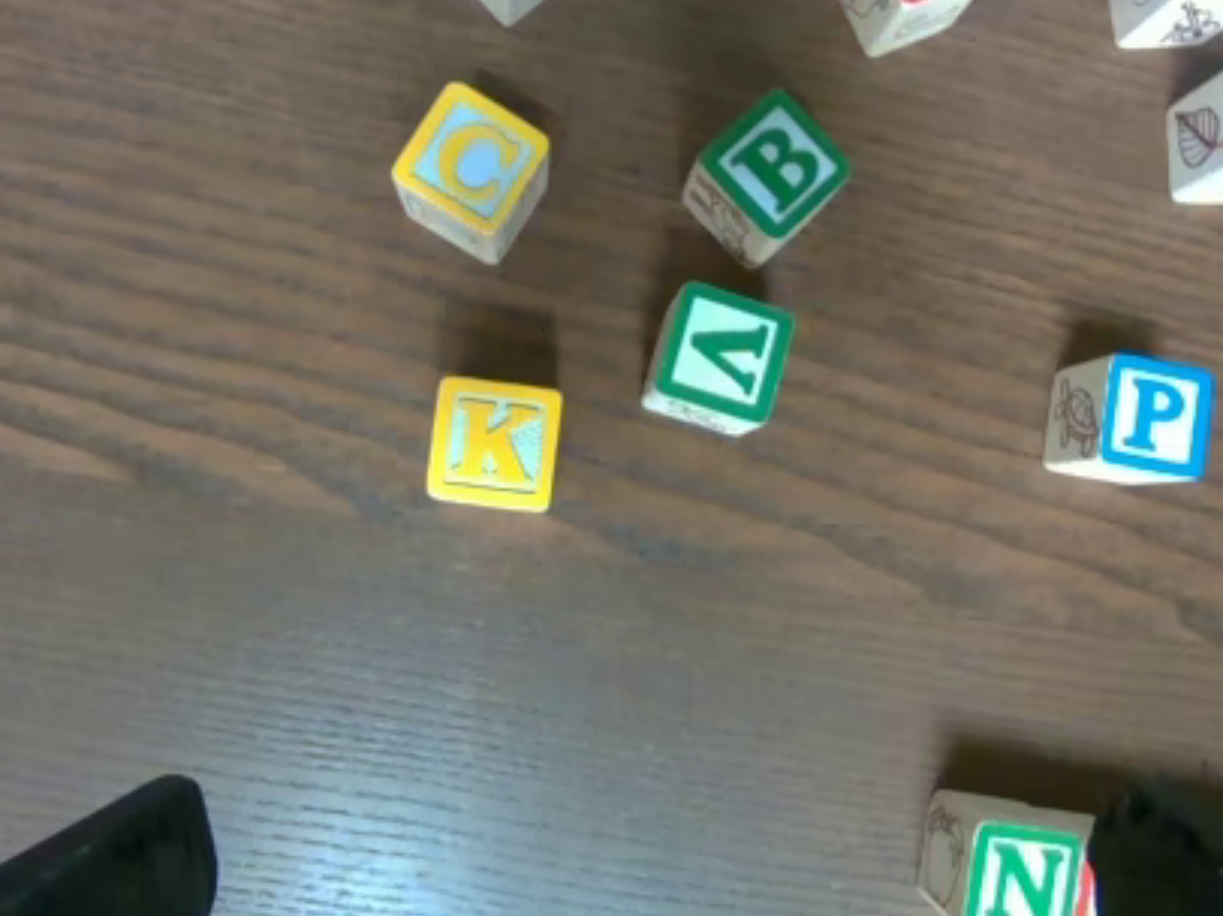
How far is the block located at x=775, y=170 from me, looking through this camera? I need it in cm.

It's roughly 25.1 cm from the lens.

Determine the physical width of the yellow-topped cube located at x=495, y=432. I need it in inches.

Around 1.2 in, I'd say.

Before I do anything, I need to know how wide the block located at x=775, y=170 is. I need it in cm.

Approximately 3.9 cm.

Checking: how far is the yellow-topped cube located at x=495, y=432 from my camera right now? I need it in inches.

Maybe 9.4 in.

